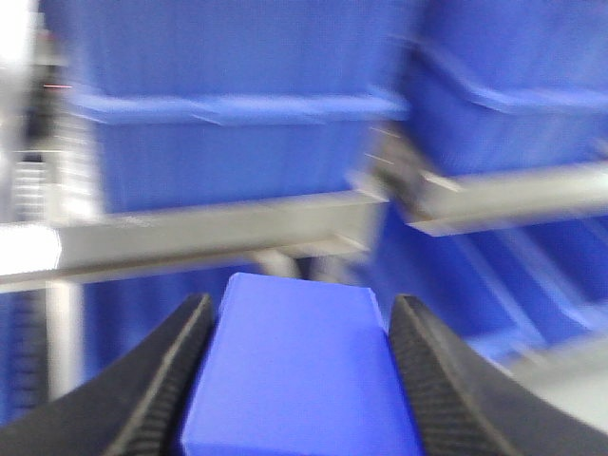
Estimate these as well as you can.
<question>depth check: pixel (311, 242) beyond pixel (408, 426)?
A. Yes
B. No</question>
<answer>A</answer>
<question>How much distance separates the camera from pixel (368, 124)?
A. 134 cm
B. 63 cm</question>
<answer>B</answer>
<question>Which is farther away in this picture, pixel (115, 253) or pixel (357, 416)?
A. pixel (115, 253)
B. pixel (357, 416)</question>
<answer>A</answer>
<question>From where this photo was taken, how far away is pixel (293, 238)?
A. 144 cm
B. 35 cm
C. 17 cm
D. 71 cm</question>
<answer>D</answer>
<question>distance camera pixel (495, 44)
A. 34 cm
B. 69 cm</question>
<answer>B</answer>
